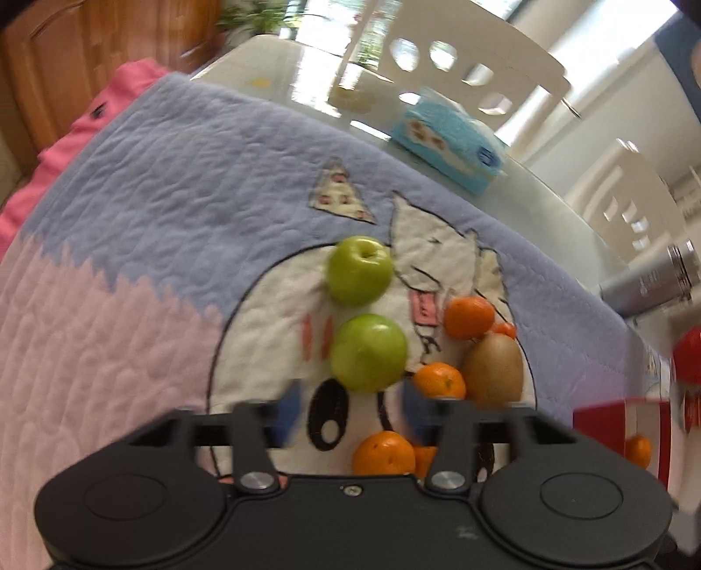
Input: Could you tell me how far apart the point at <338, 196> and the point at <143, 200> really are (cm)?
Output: 15.3 cm
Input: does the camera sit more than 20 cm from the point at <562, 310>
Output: yes
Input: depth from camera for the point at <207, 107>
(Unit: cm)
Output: 23.1 cm
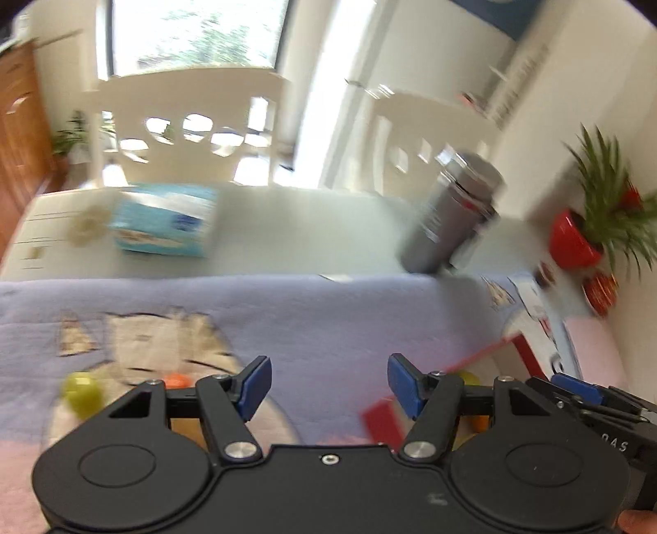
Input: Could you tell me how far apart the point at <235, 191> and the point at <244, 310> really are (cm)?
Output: 23.0 cm
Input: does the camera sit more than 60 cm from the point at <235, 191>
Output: no
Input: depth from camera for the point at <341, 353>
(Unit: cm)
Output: 32.3 cm
